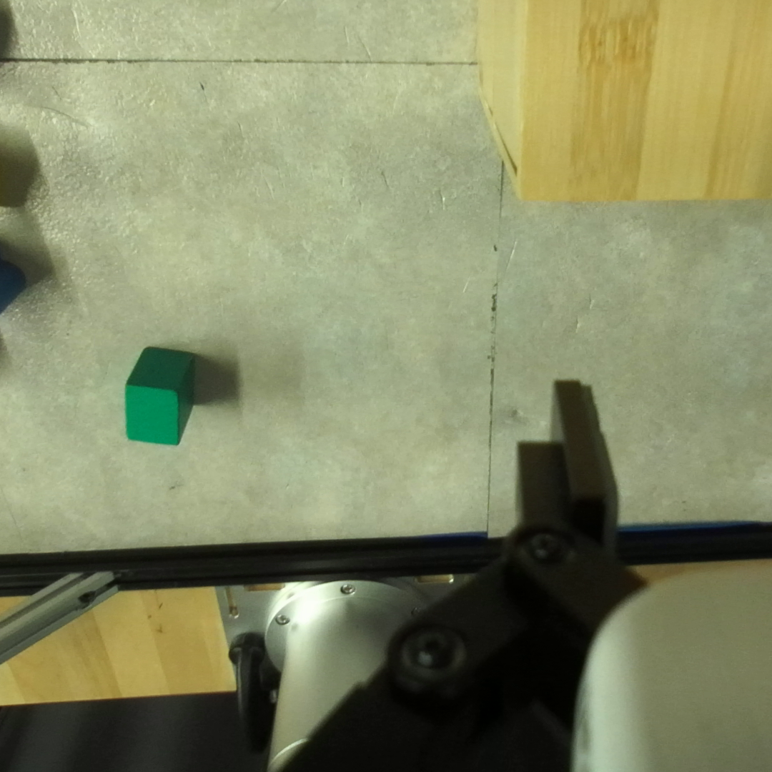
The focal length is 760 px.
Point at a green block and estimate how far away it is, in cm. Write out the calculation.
Position in the image: (162, 374)
Endpoints: (154, 443), (164, 349)
Apparent size = √((164 - 154)² + (443 - 349)²) = 95 px
Physical size ≈ 5.3 cm
Distance = focal length × physical size / apparent size = 760 × 5.3 / 95 = 42.4 cm
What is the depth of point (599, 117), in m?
0.23
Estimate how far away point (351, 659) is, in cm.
49.5
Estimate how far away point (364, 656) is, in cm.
49.6
